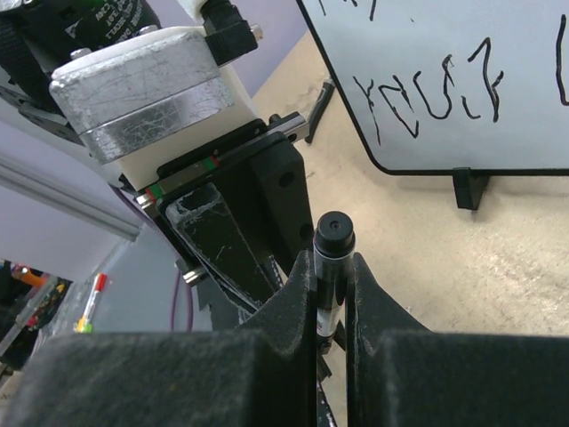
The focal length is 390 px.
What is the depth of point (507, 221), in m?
0.270
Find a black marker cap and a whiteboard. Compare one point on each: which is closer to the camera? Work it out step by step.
Black marker cap: pixel (334, 233), depth: about 10.4 cm
Whiteboard: pixel (492, 84), depth: about 22.7 cm
Depths: 10.4 < 22.7
Closer: black marker cap
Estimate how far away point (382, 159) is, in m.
0.335
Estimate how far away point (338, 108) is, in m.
0.494
